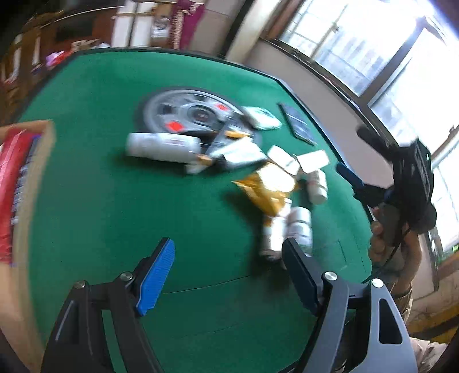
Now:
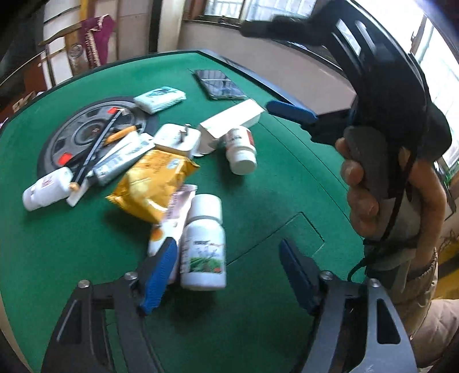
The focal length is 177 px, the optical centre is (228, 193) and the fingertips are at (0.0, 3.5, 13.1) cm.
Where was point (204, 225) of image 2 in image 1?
[304, 227]
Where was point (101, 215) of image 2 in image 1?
[221, 192]
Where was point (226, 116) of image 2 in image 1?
[311, 159]
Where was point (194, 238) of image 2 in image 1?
[300, 232]
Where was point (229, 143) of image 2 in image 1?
[312, 179]
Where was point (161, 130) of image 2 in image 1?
[273, 150]
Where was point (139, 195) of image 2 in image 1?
[267, 192]
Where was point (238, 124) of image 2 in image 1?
[318, 168]
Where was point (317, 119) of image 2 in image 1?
[363, 187]
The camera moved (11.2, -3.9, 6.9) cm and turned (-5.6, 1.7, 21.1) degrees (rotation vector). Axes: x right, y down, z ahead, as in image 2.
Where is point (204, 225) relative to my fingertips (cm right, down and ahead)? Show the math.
Match in image 1: (304, 227)
Lens distortion: too large to triangulate
Estimated depth ≈ 13.5 cm
Right of the camera = (x − centre x) × depth / focal length = (204 − 228) × 13.5 / 177 = -1.8 cm
Down from the camera = (y − centre y) × depth / focal length = (225 − 193) × 13.5 / 177 = 2.4 cm
Offset = (right, down, depth) − fingertips = (-1.8, 2.4, 13.5) − (0.0, 3.5, 13.1) = (-1.8, -1.1, 0.4) cm
Would the fingertips close on that exact spot? maybe
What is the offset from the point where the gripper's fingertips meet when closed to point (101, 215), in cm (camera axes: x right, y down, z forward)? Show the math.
Match in image 1: (221, 192)
Lens distortion: too large to triangulate
Estimated depth ≈ 14.8 cm
Right of the camera ≈ -13.2 cm
Down from the camera ≈ 2.3 cm
Offset = (right, down, depth) − fingertips = (-13.2, 2.3, 14.8) − (0.0, 3.5, 13.1) = (-13.2, -1.2, 1.7) cm
Would the fingertips close on that exact spot? no
